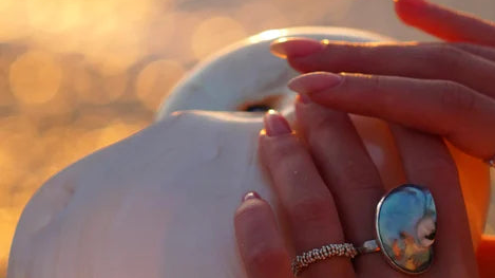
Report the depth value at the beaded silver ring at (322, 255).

0.52 meters

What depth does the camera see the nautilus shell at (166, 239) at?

0.55 meters

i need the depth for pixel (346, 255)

0.53 meters

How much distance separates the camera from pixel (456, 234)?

0.53 meters

